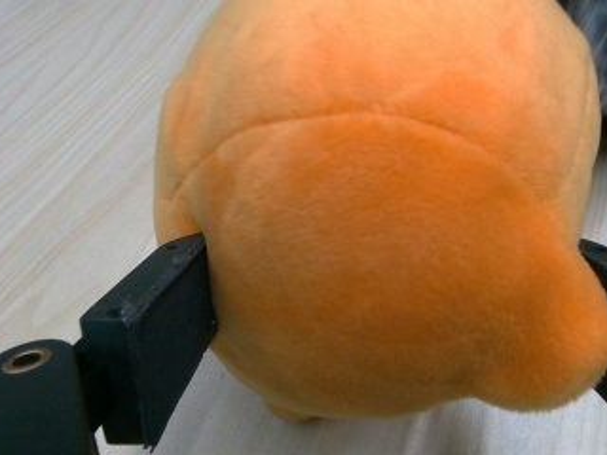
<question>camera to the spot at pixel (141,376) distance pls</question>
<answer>2.6 in</answer>
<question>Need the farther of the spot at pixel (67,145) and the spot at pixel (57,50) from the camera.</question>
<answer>the spot at pixel (57,50)</answer>
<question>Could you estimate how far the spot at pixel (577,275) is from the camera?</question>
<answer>2.3 in</answer>
